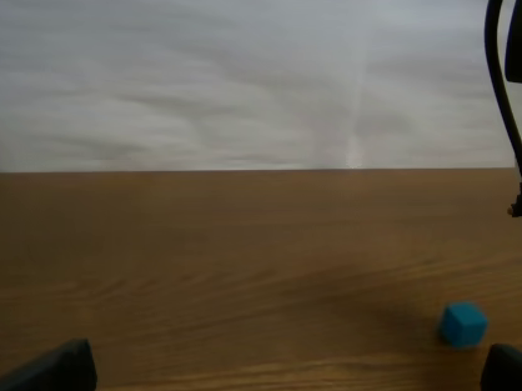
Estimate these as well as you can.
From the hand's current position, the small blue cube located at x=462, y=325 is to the right.
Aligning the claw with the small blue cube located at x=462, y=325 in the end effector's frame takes 5.7 in to the right and 6.2 in down.
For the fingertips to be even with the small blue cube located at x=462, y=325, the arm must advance 7.8 in.
